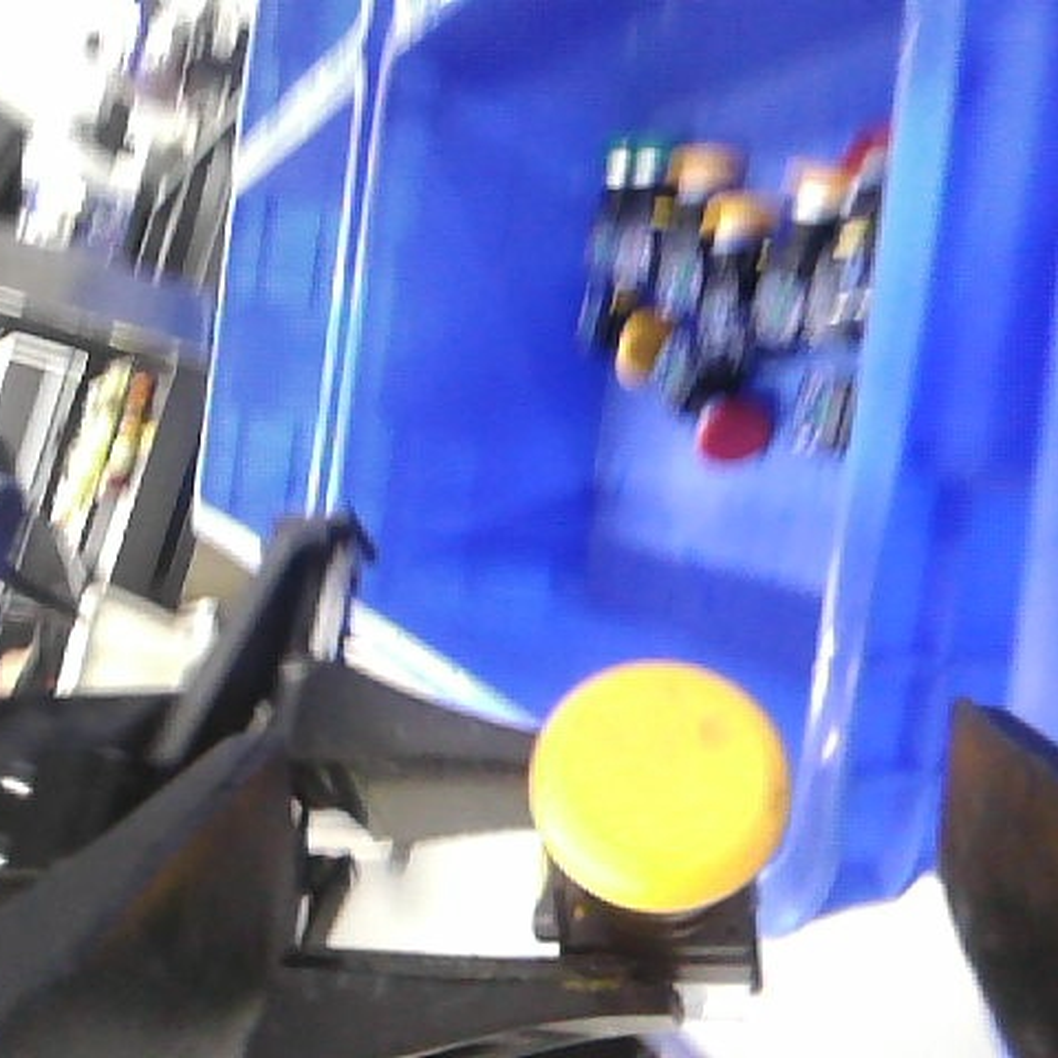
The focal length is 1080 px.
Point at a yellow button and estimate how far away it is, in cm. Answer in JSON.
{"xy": [657, 781], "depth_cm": 14.3}
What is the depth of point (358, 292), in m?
0.577
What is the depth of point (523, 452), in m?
0.602
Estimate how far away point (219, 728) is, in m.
0.200
